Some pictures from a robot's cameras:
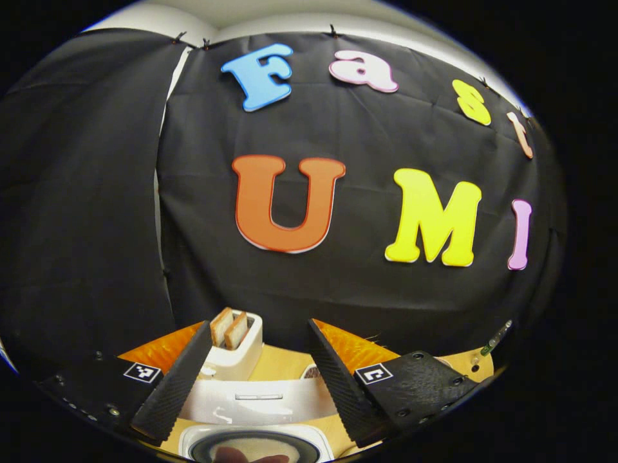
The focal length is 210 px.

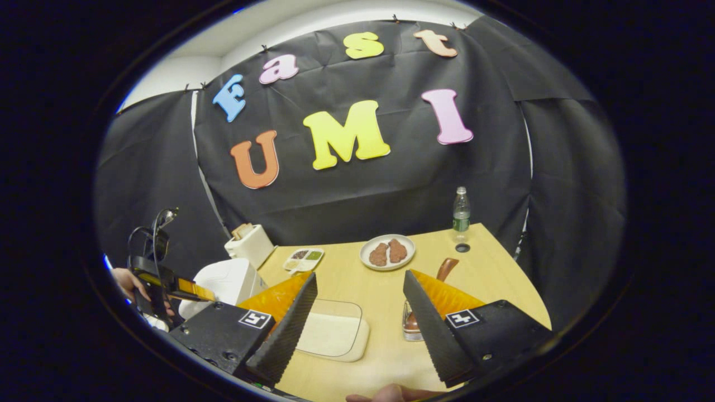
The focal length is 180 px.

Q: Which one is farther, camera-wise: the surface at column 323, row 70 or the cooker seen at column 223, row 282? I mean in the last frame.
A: the surface at column 323, row 70
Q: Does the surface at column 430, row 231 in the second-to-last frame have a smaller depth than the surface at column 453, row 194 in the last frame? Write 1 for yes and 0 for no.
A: 1
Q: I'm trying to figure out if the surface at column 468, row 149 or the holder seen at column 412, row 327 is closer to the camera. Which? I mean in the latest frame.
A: the holder seen at column 412, row 327
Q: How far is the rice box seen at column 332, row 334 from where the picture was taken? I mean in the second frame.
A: approx. 0.301 m
